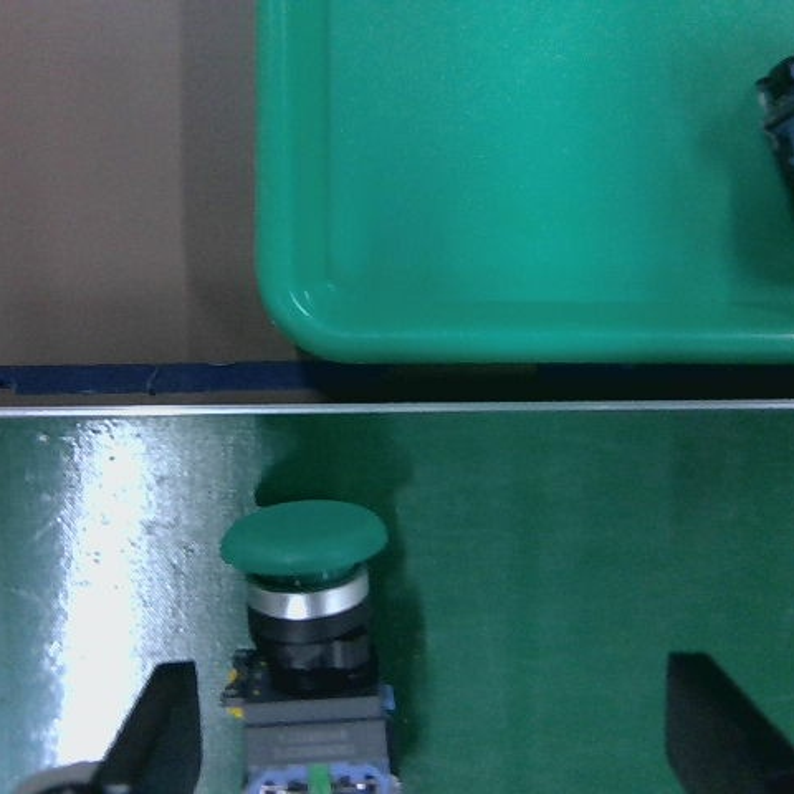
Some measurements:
From the fingertips, the distance to the green tray @ [502, 181] comes to seventeen centimetres.
